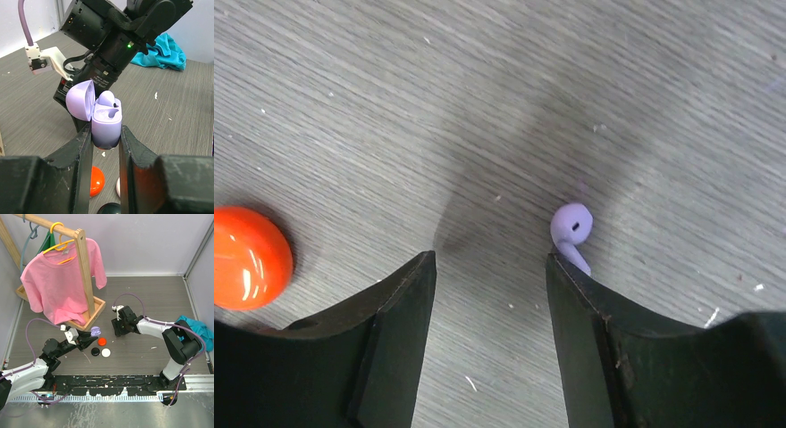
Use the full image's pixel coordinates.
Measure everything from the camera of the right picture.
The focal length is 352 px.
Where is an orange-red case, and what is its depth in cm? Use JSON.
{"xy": [249, 257], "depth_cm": 14.8}
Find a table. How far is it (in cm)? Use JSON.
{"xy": [616, 89], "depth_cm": 12.7}
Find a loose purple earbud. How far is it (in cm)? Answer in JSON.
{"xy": [573, 230], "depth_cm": 14.2}
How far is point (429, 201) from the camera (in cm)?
15.0
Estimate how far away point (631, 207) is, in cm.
13.9
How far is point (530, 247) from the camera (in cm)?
15.0
